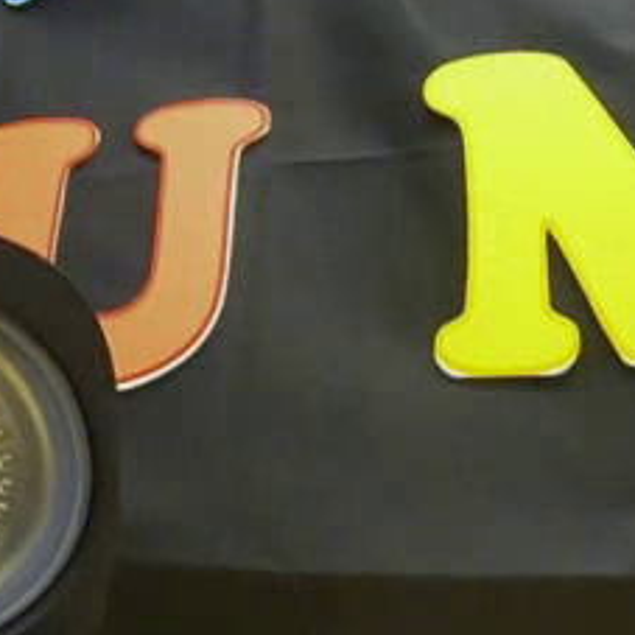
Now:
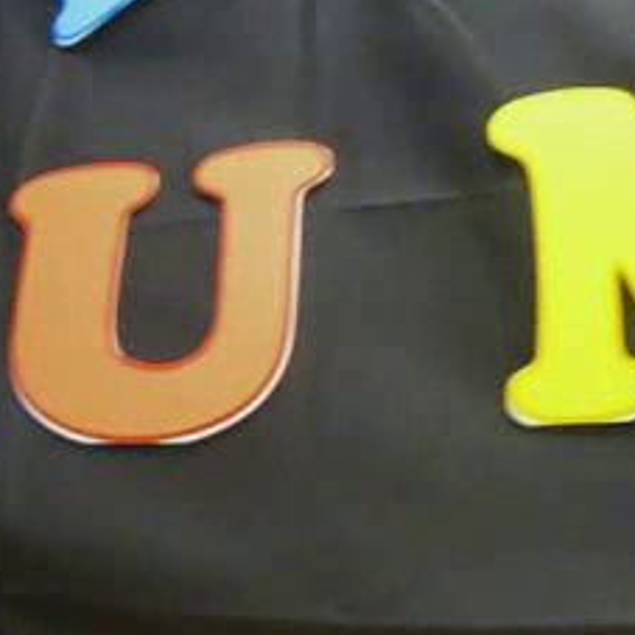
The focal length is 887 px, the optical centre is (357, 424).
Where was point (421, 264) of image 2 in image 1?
[355, 219]
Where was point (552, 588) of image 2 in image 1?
[474, 539]
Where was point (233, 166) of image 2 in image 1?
[173, 122]
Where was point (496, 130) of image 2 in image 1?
[432, 91]
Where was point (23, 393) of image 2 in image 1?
out of view
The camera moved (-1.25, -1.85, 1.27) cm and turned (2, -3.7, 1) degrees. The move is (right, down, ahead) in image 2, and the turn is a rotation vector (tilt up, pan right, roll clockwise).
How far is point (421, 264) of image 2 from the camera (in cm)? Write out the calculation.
Match in image 1: (355, 219)
Lens distortion: too large to triangulate
Depth by eye ~ 70.4 cm
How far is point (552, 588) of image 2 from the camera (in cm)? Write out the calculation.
Match in image 1: (474, 539)
Lens distortion: too large to triangulate
Depth by eye ~ 64.0 cm
